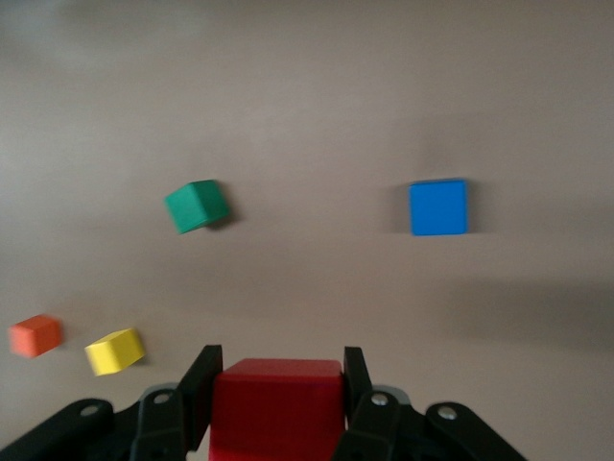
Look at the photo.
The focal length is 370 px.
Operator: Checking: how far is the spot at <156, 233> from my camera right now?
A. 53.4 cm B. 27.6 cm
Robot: A.
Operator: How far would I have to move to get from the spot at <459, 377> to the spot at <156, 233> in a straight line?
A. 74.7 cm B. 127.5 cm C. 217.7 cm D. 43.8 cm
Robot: D.
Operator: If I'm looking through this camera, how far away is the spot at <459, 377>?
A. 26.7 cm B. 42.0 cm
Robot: B.
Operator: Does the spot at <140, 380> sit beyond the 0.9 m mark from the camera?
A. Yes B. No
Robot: B.
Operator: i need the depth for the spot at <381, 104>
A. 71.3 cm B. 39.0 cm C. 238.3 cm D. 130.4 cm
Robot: B.
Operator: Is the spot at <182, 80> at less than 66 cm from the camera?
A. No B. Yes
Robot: B.
